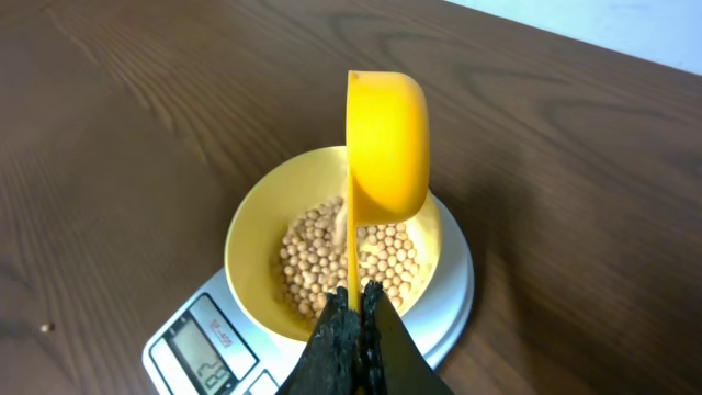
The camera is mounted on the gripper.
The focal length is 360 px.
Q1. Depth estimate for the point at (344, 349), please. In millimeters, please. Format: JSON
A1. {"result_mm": 71}

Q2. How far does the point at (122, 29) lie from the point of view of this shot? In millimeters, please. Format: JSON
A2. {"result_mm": 551}

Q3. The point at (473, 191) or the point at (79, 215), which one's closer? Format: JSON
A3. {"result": "point at (473, 191)"}

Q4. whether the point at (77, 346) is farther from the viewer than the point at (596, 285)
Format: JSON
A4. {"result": true}

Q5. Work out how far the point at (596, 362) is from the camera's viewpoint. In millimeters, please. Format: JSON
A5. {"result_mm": 210}

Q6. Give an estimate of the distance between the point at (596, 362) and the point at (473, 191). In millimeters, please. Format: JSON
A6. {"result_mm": 137}

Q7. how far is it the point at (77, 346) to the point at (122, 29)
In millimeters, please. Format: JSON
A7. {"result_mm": 490}

